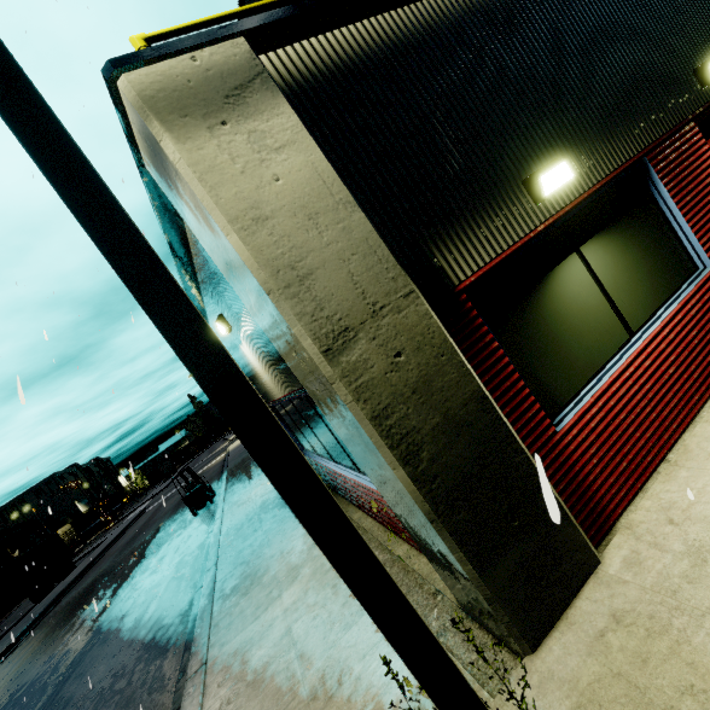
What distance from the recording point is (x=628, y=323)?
4.03 m

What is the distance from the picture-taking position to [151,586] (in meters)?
12.6

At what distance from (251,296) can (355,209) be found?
3.42ft

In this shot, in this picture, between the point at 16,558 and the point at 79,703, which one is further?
the point at 16,558

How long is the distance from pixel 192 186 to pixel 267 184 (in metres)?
0.49

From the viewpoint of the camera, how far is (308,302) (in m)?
2.67

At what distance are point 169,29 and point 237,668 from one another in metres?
7.13

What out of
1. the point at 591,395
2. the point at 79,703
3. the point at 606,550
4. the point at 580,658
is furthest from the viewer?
the point at 79,703

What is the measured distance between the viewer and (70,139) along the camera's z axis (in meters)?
1.65

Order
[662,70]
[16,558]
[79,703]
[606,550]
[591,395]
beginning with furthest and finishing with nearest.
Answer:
[16,558] > [79,703] > [662,70] > [591,395] > [606,550]

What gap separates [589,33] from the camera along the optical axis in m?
4.39

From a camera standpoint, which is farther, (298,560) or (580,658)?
(298,560)

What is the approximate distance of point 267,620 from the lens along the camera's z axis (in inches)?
219

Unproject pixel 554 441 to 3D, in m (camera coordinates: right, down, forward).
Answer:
(1.76, 0.76, 3.36)

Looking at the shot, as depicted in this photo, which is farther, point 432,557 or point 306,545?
point 306,545

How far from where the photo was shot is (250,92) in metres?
2.79

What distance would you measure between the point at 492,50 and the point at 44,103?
13.2 feet

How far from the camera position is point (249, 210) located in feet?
8.69

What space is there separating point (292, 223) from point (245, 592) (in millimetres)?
6774

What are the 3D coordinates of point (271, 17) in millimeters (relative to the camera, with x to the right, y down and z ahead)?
(-617, -2482, 2876)

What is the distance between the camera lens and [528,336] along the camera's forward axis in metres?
3.61

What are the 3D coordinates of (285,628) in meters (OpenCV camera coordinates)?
(-0.91, 3.59, 5.07)

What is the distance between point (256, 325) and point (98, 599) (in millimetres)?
18155
